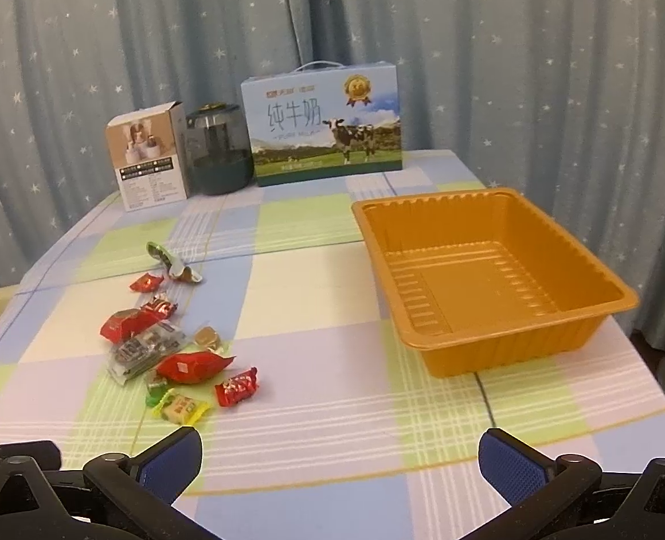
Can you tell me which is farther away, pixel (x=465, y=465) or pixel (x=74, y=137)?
Pixel (x=74, y=137).
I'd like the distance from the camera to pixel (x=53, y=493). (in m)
0.060 m.
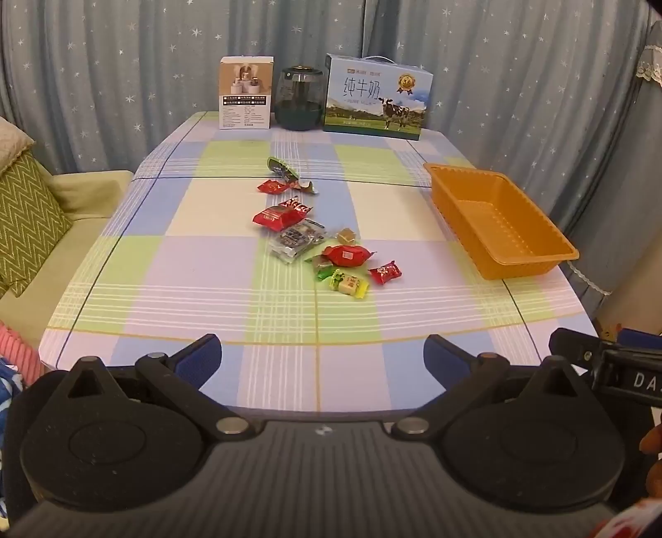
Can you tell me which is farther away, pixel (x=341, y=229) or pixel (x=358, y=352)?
Pixel (x=341, y=229).
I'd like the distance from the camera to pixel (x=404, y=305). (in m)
0.375 m.
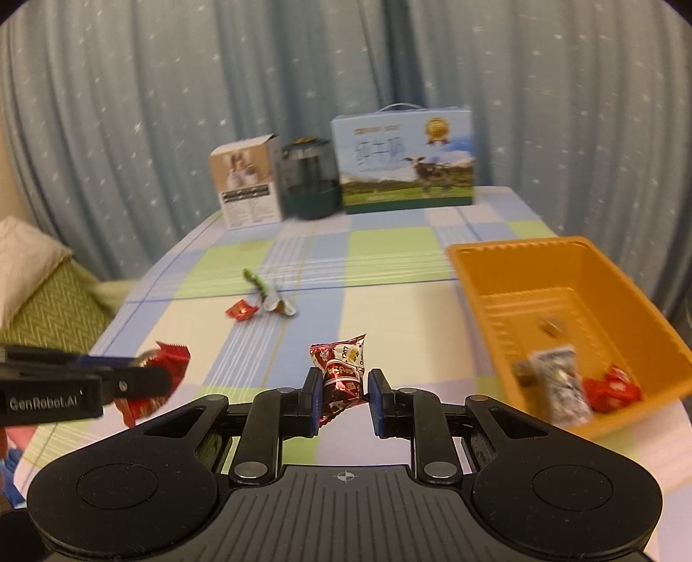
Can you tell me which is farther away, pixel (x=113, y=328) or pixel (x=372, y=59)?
Pixel (x=372, y=59).
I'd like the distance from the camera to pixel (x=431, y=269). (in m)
0.459 m.
